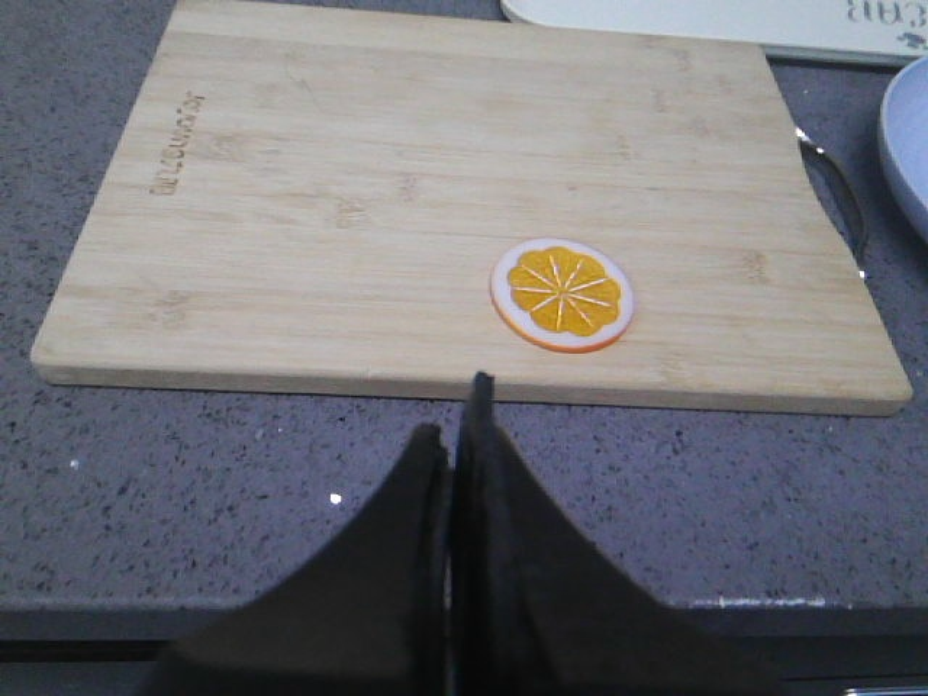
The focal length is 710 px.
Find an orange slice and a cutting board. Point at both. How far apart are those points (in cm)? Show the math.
Orange slice: at (558, 290), depth: about 28.7 cm
Cutting board: at (324, 180), depth: about 32.0 cm
Difference in the image plane: about 11.3 cm
Depth difference = 32.0 - 28.7 = 3.3 cm
Distance = sqrt(difference in the image plane^2 + depth difference^2) = sqrt(11.3^2 + 3.3^2) = 11.8 cm
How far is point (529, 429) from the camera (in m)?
0.270
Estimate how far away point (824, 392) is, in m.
0.275
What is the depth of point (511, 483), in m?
0.097
